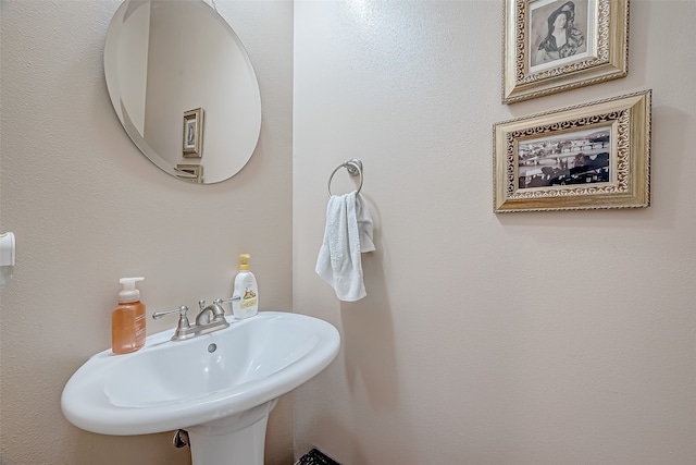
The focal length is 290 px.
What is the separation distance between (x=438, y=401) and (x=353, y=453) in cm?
43

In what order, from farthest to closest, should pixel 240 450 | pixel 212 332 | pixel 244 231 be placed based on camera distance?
pixel 244 231, pixel 212 332, pixel 240 450

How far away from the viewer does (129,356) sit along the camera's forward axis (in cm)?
71

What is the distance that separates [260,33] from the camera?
110cm

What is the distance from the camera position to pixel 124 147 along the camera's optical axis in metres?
0.79

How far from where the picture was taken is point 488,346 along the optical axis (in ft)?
2.64

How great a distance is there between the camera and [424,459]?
3.00 ft

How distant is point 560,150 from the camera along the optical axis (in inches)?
27.2

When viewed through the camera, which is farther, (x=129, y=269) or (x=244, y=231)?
(x=244, y=231)

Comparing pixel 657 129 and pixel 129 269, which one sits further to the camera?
pixel 129 269

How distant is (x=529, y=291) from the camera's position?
744mm

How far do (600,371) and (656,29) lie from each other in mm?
739

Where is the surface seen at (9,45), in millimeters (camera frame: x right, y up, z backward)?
(-739, 408, -637)

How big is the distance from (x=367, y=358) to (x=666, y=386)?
2.43 feet

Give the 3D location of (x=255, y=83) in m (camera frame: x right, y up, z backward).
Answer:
(-0.34, 0.55, -1.08)

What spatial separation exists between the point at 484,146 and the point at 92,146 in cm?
102

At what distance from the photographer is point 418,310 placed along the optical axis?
36.1 inches

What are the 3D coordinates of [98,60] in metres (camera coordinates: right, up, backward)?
(-0.64, 0.44, -0.75)

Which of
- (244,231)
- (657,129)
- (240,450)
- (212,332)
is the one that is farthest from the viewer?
(244,231)

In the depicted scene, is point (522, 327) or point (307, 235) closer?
point (522, 327)

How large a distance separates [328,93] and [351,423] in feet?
4.03

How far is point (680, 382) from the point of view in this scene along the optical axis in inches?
23.4

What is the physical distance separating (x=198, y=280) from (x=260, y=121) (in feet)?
2.00
